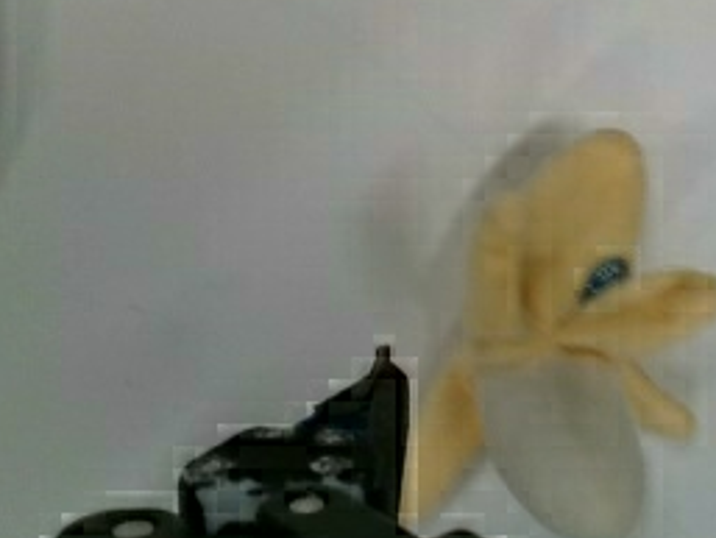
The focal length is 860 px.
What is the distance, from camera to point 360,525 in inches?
3.84

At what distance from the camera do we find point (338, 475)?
0.115m

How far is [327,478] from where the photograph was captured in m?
0.116

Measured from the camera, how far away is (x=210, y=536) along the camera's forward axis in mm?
105

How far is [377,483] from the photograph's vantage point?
114 millimetres

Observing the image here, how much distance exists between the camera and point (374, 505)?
113mm

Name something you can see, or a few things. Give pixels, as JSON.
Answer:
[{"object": "banana", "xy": [564, 358]}]

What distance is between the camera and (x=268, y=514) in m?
0.102

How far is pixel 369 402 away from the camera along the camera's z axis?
0.139m
